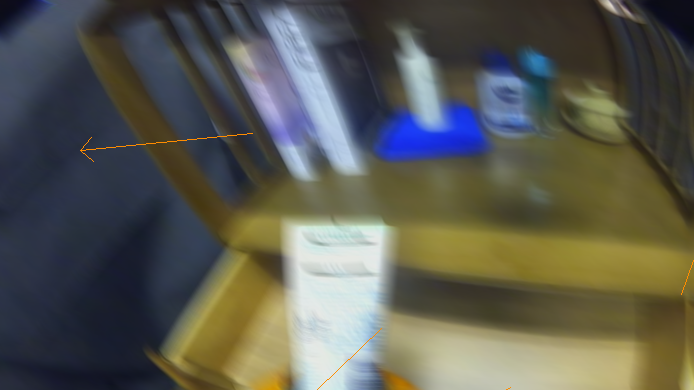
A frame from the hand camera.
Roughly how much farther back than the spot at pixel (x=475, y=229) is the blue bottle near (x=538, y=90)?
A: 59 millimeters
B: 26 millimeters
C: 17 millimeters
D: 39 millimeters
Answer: A
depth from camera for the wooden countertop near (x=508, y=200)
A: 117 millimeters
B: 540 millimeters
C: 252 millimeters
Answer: C
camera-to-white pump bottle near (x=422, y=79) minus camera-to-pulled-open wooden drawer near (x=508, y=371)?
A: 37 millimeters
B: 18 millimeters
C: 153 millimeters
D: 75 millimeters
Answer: C
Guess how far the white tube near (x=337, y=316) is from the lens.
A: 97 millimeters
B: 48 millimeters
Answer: A
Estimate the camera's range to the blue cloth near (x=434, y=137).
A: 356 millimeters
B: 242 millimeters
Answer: A
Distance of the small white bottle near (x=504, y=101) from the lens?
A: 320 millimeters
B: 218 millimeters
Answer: A
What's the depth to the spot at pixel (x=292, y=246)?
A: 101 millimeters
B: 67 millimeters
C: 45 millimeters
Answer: A
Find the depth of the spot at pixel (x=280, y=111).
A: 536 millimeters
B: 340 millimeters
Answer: B
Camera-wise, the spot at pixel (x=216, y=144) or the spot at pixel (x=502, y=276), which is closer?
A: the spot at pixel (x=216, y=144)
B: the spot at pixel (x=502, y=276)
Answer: B
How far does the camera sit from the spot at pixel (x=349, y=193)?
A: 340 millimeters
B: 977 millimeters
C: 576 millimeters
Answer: A
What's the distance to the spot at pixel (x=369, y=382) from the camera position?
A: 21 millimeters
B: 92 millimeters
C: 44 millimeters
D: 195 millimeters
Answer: B
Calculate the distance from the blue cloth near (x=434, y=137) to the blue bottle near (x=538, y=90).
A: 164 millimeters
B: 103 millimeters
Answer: A
